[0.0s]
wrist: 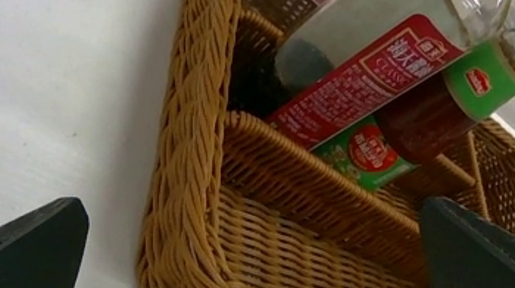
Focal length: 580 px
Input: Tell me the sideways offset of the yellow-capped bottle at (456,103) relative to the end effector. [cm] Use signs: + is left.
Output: -10.6
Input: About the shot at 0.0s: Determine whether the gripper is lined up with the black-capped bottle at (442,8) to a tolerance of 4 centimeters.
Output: No
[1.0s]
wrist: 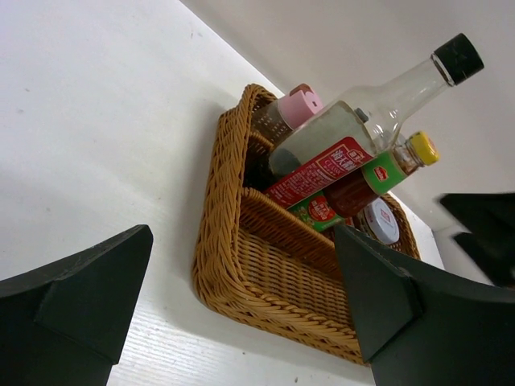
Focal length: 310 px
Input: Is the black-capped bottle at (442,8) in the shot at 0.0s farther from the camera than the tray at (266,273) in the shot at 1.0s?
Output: No
